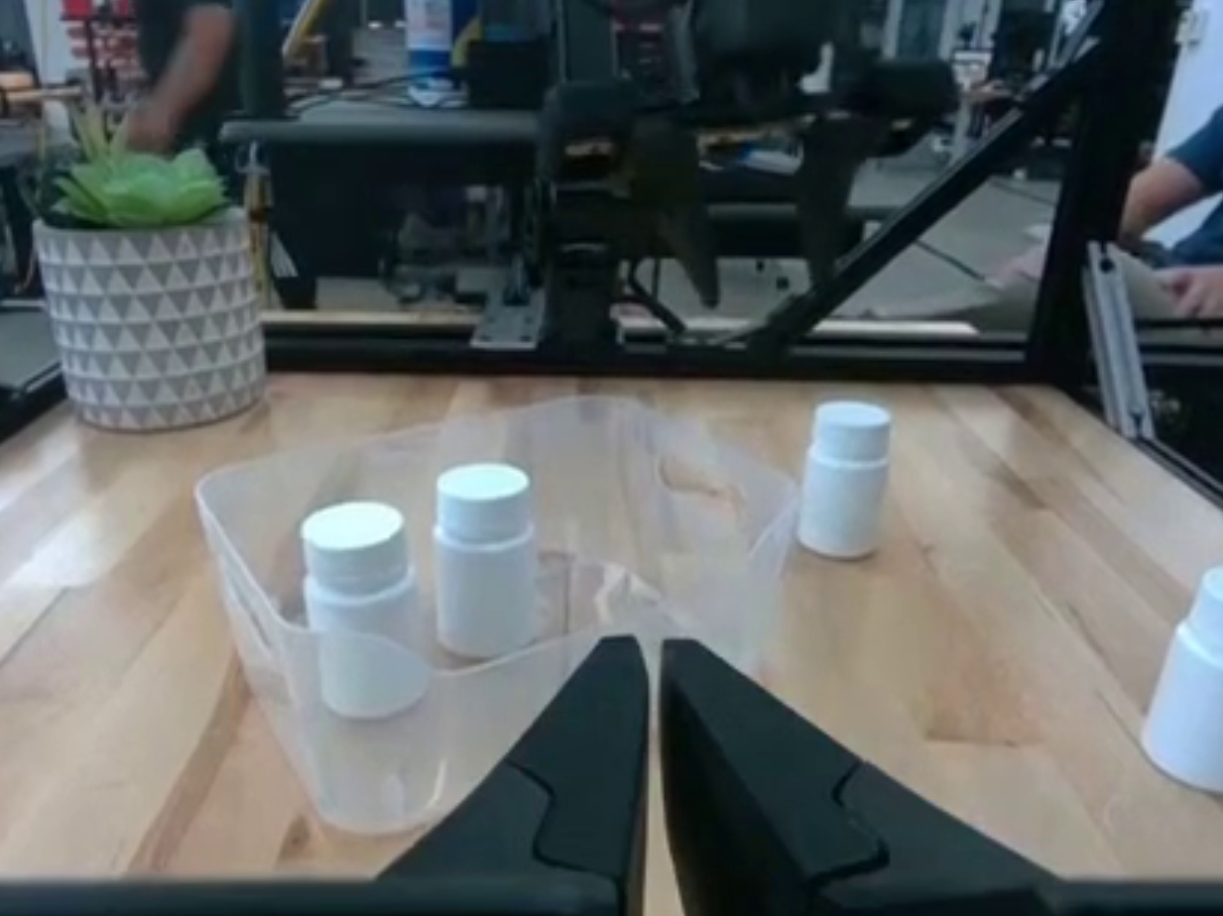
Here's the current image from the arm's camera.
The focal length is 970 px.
Question: Can the hand, opened 1.4 cm, get around the white cap at pixel 355,551? Yes or no?
Answer: no

Question: Could you estimate how far the white cap at pixel 355,551 is from the camera?
Answer: ~32.0 cm

